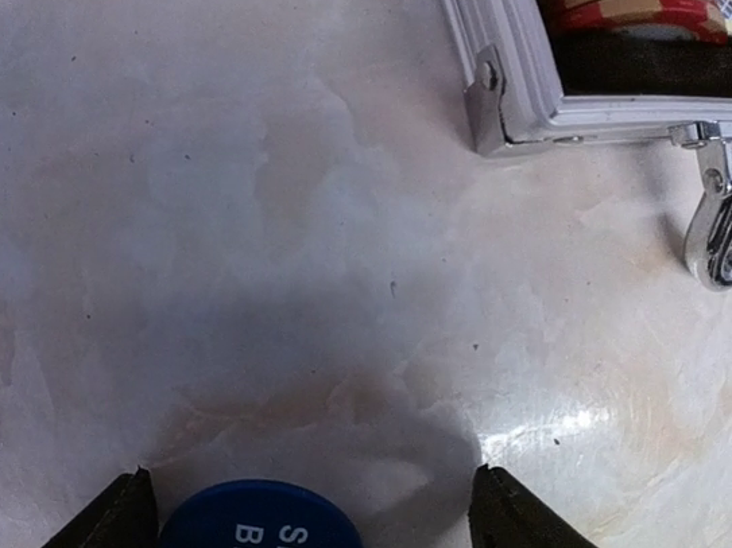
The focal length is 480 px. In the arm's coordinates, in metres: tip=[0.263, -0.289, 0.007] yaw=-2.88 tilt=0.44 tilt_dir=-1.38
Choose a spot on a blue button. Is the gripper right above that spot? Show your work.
Blue button: at (246, 532)
Going straight down, the gripper lands at: (311, 498)
Gap right in the image ~ -0.015 m
Gap up in the image ~ -0.008 m
Image right, in the arm's axes = (cos(yaw), sin(yaw)) = (cos(-2.88), sin(-2.88)) = (-0.966, -0.259)
Image up, in the arm's axes = (-sin(yaw), cos(yaw)) = (0.259, -0.966)
Move = gap right * image right + gap up * image up = -0.015 * (-0.966, -0.259) + (-0.008) * (0.259, -0.966) = (0.012, 0.012) m
Goal = tip + move = (0.263, -0.289) + (0.012, 0.012) = (0.275, -0.277) m
Distance to move = sqrt(0.012**2 + 0.012**2) = 0.017 m
Lined up (within 0.02 m)? 0.017 < 0.02, so yes
